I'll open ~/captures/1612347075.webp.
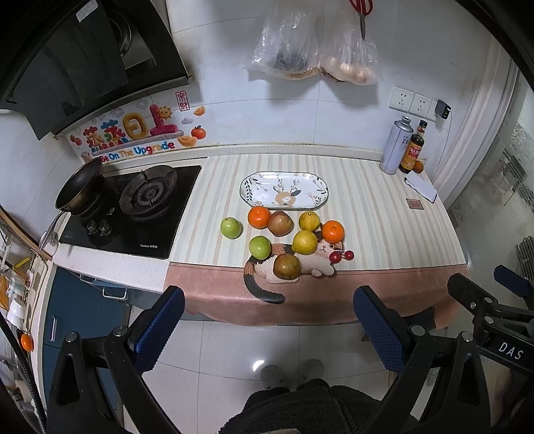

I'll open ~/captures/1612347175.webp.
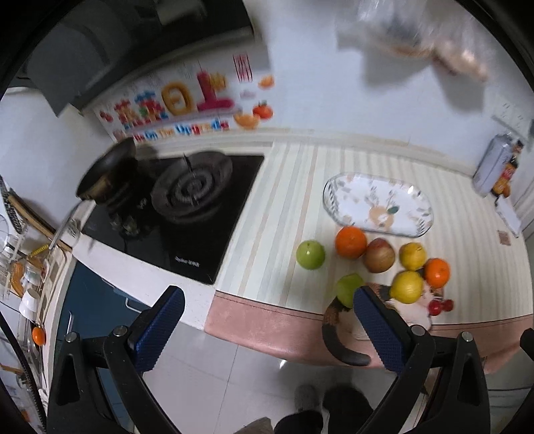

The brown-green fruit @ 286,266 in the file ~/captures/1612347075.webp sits 45 cm from the camera.
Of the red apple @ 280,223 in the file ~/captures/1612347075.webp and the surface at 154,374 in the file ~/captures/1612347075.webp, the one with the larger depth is the surface at 154,374 in the file ~/captures/1612347075.webp.
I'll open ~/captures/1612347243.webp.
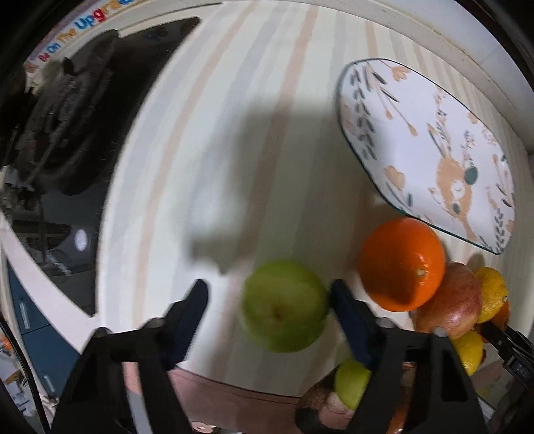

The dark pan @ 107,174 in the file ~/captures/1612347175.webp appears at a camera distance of 49 cm.
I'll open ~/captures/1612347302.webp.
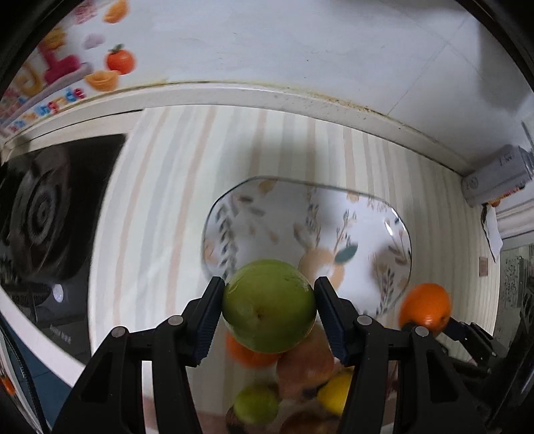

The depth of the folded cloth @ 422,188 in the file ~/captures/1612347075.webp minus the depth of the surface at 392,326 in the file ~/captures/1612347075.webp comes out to 57 cm.
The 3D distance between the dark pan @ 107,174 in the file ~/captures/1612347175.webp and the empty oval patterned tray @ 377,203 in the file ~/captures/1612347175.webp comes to 77 cm.
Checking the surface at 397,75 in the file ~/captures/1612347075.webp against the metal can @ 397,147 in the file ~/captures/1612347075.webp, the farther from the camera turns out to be the metal can @ 397,147 in the file ~/captures/1612347075.webp.
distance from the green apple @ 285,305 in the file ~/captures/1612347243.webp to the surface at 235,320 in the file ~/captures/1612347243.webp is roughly 7 cm
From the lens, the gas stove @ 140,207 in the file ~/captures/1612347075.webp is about 62 cm away.
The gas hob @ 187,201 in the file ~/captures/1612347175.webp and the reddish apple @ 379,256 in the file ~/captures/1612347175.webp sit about 45 cm from each other.
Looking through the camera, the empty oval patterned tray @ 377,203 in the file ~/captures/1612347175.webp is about 42 cm away.
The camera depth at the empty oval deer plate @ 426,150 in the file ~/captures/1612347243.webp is 13 cm.
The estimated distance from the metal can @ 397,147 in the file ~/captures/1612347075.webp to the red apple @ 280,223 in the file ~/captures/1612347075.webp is 52 cm.
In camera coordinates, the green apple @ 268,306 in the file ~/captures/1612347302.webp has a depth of 9 cm.
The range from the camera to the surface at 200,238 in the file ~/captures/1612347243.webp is 14 cm.
